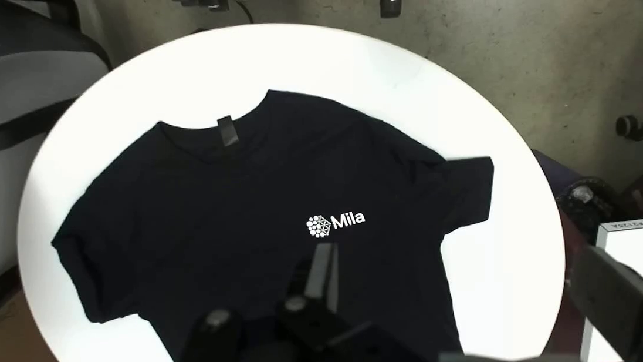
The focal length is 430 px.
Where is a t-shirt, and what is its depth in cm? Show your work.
Pixel: (196, 222)
Edge pixels: (60, 226), (463, 225)
Span in the image = sqrt((463 - 60)^2 + (226 - 225)^2) = 403 px
True span: about 62.8 cm
Distance = focal length * true span / span in the image = 430 * 62.8 / 403 = 67.0 cm
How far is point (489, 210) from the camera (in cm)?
67.4
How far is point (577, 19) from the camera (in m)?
1.228
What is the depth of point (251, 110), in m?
0.607
